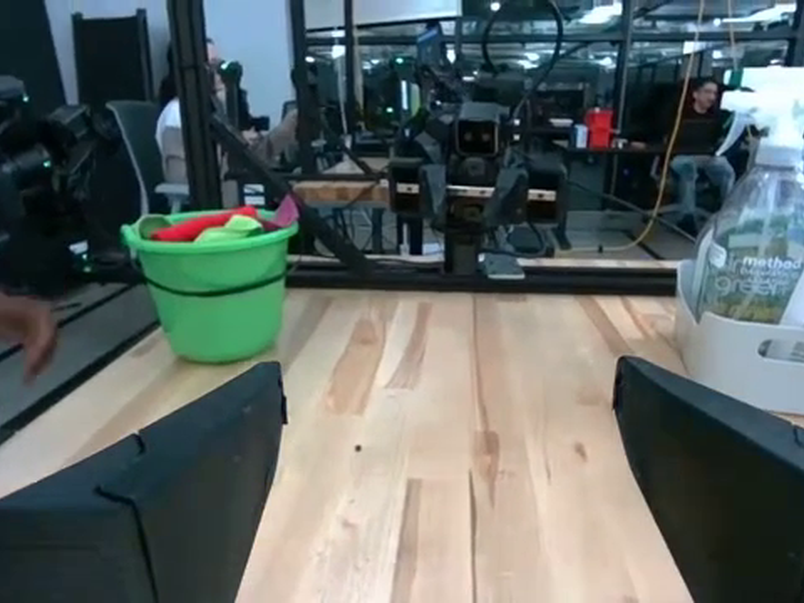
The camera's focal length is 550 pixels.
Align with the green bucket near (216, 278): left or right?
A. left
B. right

A

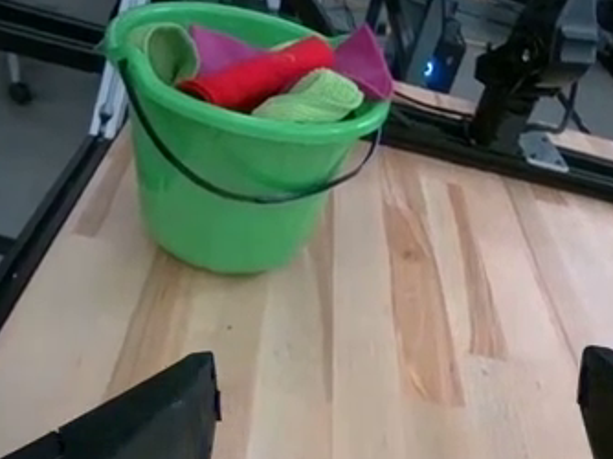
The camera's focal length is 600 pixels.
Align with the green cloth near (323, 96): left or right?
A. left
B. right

A

